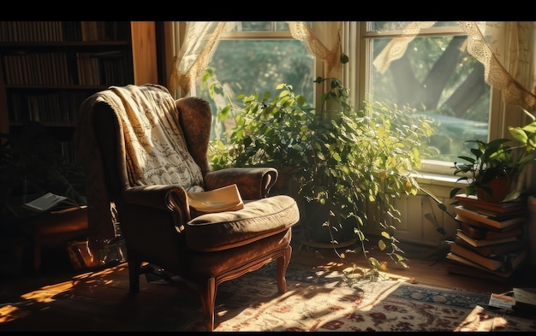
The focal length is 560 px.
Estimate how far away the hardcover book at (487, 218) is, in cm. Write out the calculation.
Opposite edges: (454, 208), (520, 221)
Actual span ≈ 35.6 cm
Span in pixels = √((520 − 454)² + (221 − 208)²) = 67 px
Distance from the camera = focal length × actual span ÷ span in pixels = 560 × 35.6 ÷ 67 = 297.6 cm
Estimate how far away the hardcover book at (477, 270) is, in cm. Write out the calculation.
Opposite edges: (445, 257), (509, 276)
Actual span ≈ 36.1 cm
Span in pixels = √((509 − 445)² + (276 − 257)²) = 67 px
Distance from the camera = focal length × actual span ÷ span in pixels = 560 × 36.1 ÷ 67 = 301.7 cm
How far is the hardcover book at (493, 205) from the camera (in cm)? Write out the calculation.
Opposite edges: (456, 201), (524, 207)
Actual span ≈ 36.3 cm
Span in pixels = √((524 − 456)² + (207 − 201)²) = 68 px
Distance from the camera = focal length × actual span ÷ span in pixels = 560 × 36.3 ÷ 68 = 298.9 cm
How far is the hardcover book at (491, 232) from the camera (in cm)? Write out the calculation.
Opposite edges: (457, 226), (521, 232)
Actual span ≈ 33.8 cm
Span in pixels = √((521 − 457)² + (232 − 226)²) = 64 px
Distance from the camera = focal length × actual span ÷ span in pixels = 560 × 33.8 ÷ 64 = 295.8 cm
